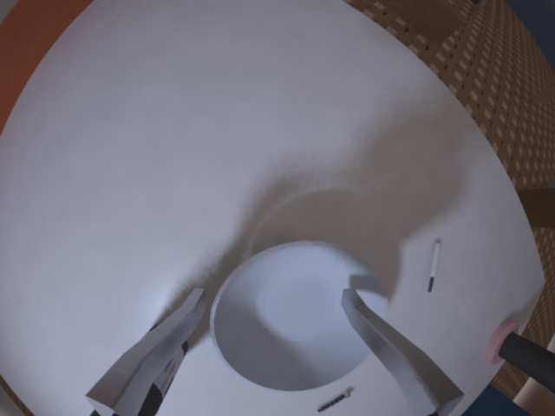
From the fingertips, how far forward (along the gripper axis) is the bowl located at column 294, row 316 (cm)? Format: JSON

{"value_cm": 2.1}

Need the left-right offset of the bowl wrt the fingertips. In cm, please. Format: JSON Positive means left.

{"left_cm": -1.8}

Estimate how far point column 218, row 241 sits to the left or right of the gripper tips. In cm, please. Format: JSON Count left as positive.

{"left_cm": 4.6}

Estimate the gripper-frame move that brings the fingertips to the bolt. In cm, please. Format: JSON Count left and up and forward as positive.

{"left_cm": -6.7, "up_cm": -15.6, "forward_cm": 0.1}

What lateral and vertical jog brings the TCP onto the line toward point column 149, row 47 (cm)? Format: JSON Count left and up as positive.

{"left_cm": 13.5, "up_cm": 23.5}

